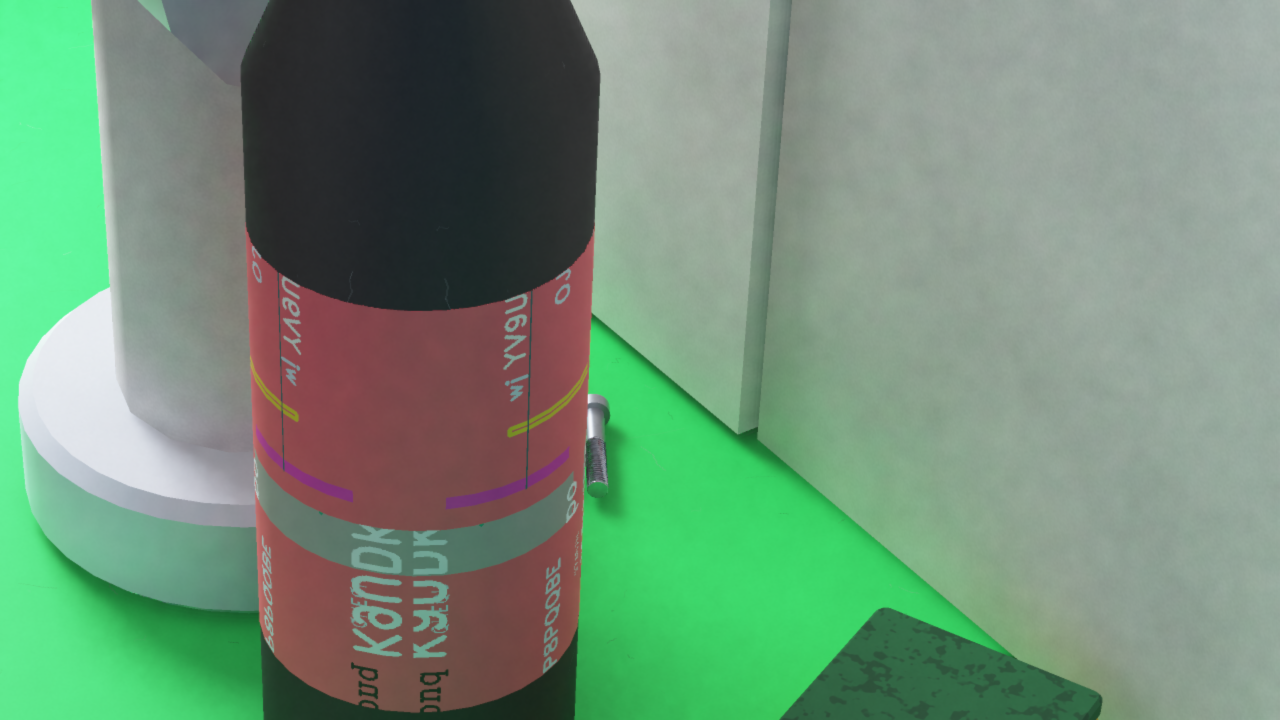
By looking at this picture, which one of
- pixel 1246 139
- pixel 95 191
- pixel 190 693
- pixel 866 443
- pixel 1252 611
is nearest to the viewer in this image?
pixel 1246 139

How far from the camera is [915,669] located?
2.430ft

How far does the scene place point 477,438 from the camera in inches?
25.90

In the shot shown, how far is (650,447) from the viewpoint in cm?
85.4

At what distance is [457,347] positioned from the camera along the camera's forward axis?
2.109 feet

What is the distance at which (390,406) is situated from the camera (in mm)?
650

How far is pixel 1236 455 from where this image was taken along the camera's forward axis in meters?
0.69

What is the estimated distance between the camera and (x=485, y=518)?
2.202 feet

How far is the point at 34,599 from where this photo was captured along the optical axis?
2.586 feet

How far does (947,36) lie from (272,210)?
18.2cm

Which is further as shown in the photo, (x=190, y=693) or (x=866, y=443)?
(x=866, y=443)

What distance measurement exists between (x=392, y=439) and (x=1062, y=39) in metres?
0.18

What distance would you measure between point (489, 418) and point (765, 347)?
19.6cm

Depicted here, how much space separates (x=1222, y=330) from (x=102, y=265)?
37.8 centimetres

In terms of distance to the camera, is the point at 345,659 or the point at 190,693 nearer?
the point at 345,659

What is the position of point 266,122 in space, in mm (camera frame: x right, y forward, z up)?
(-77, 628, 49)

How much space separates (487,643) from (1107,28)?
0.20 m

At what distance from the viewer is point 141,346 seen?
2.562 ft

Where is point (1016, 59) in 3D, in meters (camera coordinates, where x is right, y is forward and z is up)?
(0.088, 0.711, 0.070)

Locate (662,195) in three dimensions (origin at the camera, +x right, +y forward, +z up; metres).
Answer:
(0.006, 0.849, 0.046)

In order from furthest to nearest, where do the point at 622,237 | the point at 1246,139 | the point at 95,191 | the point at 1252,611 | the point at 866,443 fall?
the point at 95,191
the point at 622,237
the point at 866,443
the point at 1252,611
the point at 1246,139

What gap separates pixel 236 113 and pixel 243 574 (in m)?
0.12

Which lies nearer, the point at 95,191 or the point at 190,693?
the point at 190,693
